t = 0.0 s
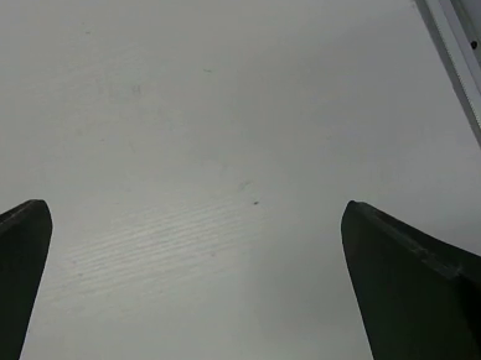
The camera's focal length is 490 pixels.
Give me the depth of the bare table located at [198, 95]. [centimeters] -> About 40.6 cm from the camera.
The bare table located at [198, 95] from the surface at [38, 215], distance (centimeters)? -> About 28.2 cm apart.
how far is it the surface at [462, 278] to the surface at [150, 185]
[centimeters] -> 33.0 cm
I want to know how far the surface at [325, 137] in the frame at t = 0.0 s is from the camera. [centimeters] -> 39.0 cm or so.
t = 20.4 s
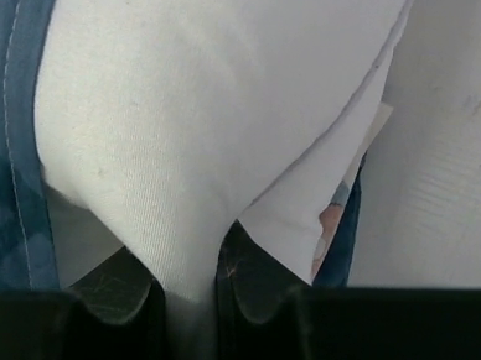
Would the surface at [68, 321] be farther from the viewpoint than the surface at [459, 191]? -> No.
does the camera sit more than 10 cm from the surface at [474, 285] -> Yes.
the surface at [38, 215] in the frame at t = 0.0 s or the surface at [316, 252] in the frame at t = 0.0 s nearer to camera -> It's the surface at [38, 215] in the frame at t = 0.0 s.
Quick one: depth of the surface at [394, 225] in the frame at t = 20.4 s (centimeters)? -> 24.9 cm, roughly.
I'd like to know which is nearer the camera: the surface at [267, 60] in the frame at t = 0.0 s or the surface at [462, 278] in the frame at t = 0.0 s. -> The surface at [462, 278] in the frame at t = 0.0 s is the nearer one.
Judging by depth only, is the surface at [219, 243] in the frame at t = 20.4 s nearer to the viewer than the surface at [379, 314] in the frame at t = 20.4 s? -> No.
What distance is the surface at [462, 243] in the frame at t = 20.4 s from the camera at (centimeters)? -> Somewhere near 23.8 cm.
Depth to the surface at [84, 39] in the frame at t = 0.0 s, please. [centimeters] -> That's 42.4 cm.
